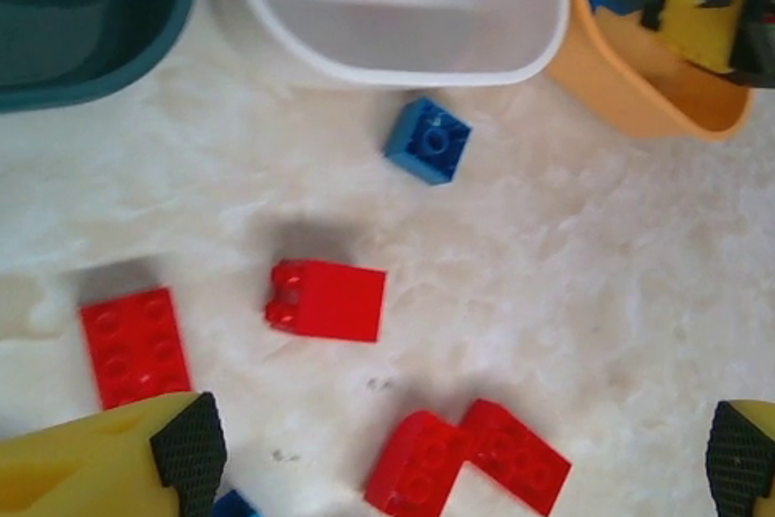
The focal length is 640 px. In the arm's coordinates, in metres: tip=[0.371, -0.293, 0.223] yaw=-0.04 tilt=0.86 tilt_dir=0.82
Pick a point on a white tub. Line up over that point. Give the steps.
White tub: at (488, 10)
Spot straight below the gripper: (168, 343)
Gap right in the picture ≈ 0.149 m
Gap up in the picture ≈ 0.171 m
Picture right, in the arm's axes = (cos(yaw), sin(yaw)) = (cos(-0.04), sin(-0.04)) = (0.999, -0.040)
Picture up, in the arm's axes = (-sin(yaw), cos(yaw)) = (0.040, 0.999)
Move = gap right × picture right + gap up × picture up = 0.149 × (0.999, -0.040) + 0.171 × (0.040, 0.999) = (0.156, 0.165) m
Goal = tip + move = (0.371, -0.293) + (0.156, 0.165) = (0.527, -0.128) m
Distance to move = √(0.156² + 0.165²) = 0.227 m
Lined up already (within 0.02 m)? 0.227 ≥ 0.02, so no
